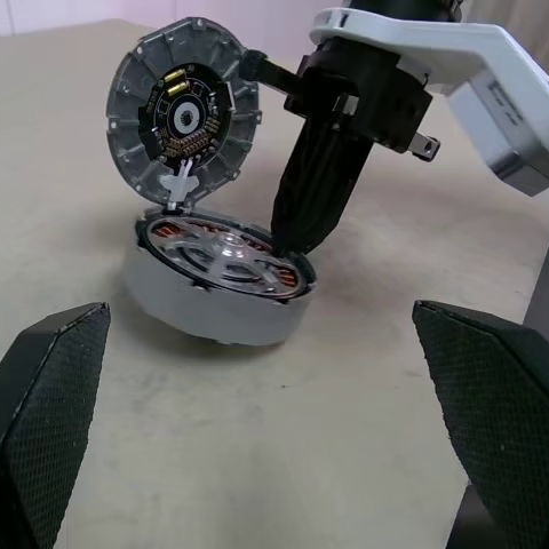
[request] From this photo, how wide is the lid?
[reply] Something like 7.8 centimeters.
[request] The lid is how far from the camera?
[reply] The depth is 21.9 centimeters.
